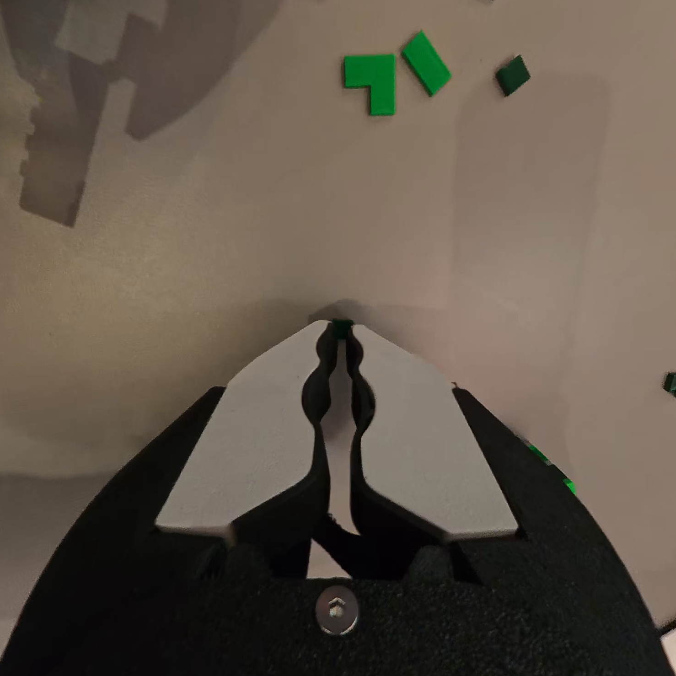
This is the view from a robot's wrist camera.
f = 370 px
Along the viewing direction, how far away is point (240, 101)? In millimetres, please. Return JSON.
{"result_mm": 125}

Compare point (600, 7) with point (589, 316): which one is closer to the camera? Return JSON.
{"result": "point (600, 7)"}

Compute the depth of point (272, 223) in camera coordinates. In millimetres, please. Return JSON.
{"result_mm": 136}

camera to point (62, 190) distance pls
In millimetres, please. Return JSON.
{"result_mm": 130}

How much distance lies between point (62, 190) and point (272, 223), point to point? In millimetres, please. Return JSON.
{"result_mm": 72}

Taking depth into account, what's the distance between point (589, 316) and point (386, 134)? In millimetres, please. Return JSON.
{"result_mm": 108}

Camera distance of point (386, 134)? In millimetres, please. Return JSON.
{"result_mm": 129}

